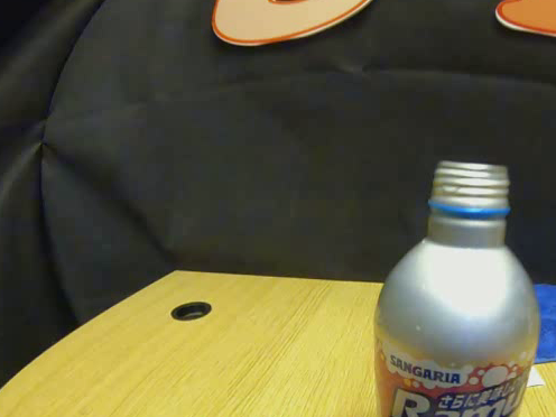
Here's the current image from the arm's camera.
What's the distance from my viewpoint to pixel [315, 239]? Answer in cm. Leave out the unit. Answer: 51.7
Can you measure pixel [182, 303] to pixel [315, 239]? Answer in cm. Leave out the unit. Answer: 22.8
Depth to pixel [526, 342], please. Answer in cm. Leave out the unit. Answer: 8.0
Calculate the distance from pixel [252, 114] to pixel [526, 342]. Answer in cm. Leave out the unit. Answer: 48.5
